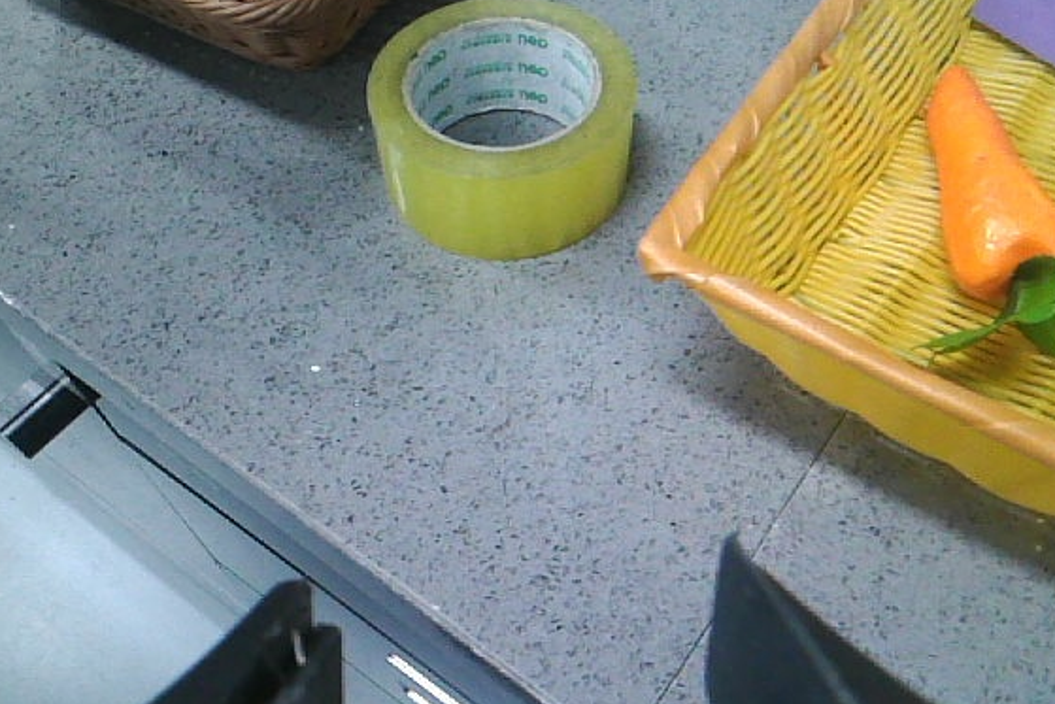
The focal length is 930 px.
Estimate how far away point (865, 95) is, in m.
0.387
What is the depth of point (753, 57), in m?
0.459
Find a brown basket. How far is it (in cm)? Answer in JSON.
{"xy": [282, 12], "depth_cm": 38.7}
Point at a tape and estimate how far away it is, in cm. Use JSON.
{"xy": [482, 55], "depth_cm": 41.6}
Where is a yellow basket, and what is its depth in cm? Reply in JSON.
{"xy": [801, 225], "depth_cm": 35.3}
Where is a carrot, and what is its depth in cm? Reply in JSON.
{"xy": [1010, 244], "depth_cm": 32.3}
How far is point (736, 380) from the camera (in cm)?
35.8
